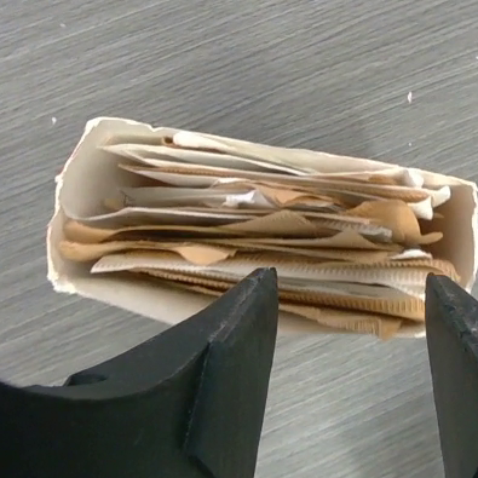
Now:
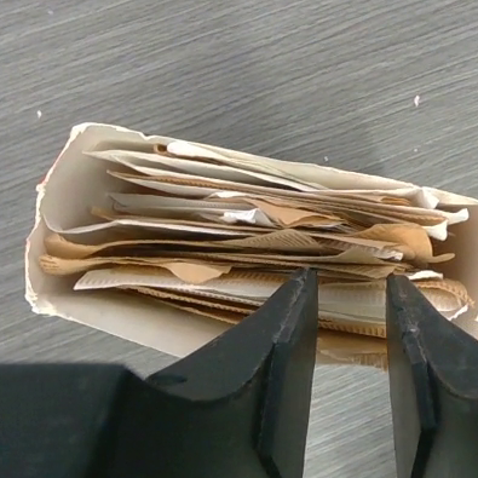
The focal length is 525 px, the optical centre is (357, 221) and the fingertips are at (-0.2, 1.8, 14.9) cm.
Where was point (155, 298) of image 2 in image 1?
[165, 280]
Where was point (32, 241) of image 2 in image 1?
[52, 227]
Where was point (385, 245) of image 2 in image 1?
[371, 221]
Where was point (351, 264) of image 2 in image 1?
[348, 248]
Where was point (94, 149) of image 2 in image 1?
[107, 143]
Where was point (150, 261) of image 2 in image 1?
[161, 246]
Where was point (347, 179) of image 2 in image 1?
[338, 163]
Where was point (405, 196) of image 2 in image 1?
[392, 177]
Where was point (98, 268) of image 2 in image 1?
[112, 253]
